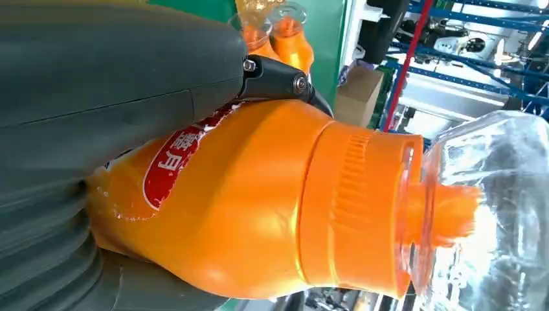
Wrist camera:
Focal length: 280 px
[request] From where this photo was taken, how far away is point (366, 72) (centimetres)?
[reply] about 107.3 centimetres
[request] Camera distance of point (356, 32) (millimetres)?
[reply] about 934 millimetres
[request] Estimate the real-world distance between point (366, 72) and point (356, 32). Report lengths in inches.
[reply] about 7.4 inches
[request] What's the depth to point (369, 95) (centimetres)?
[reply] about 102.9 centimetres
